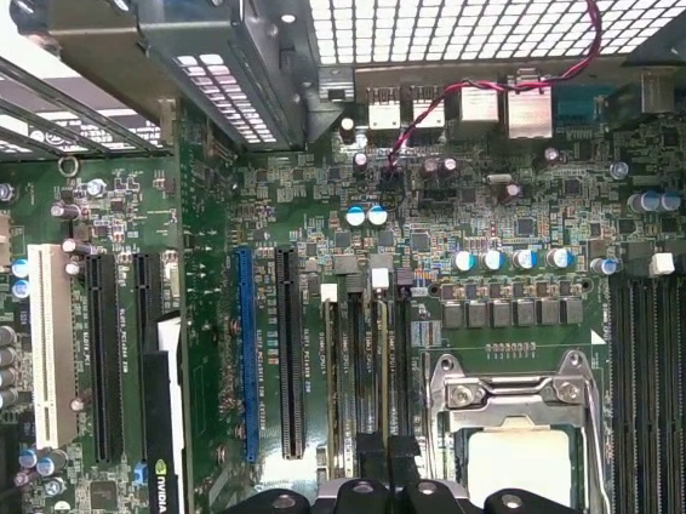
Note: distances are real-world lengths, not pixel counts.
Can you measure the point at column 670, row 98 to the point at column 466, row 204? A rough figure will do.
Approximately 3 inches.

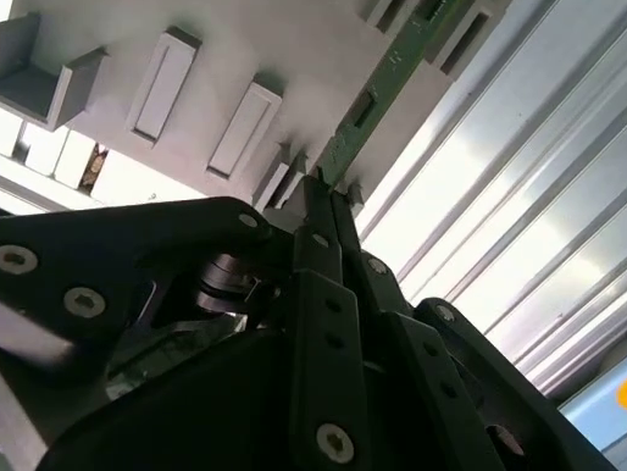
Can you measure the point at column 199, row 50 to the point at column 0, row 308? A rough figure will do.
Approximately 8 inches.

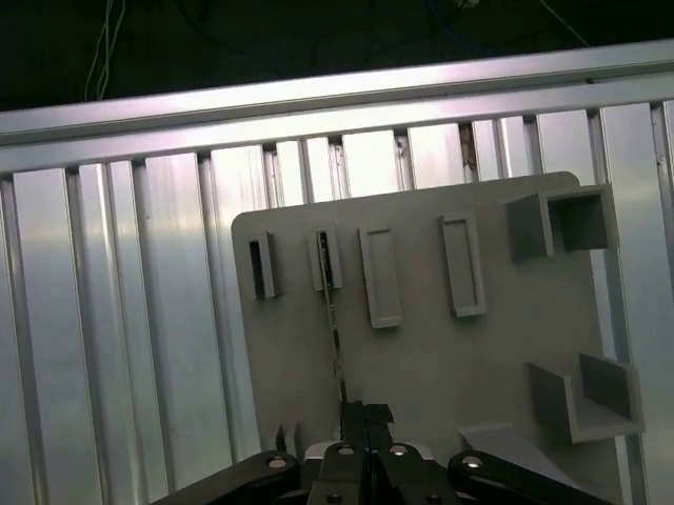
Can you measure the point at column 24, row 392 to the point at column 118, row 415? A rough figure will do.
Approximately 2 inches.

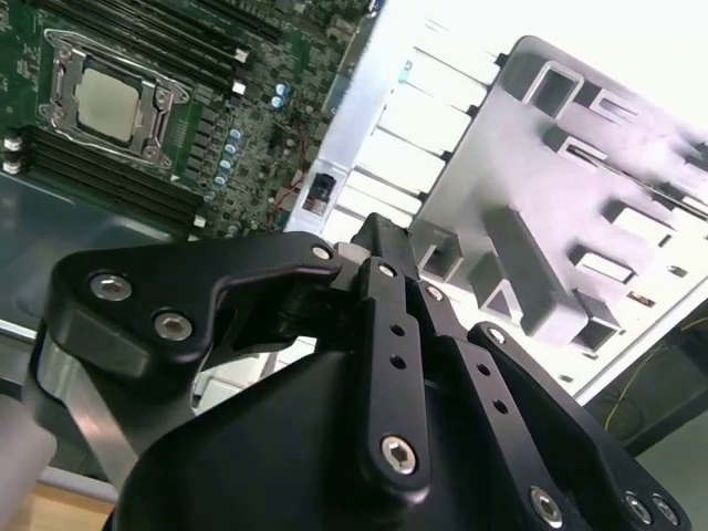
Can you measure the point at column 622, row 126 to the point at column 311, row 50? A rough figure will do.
Approximately 9 inches.

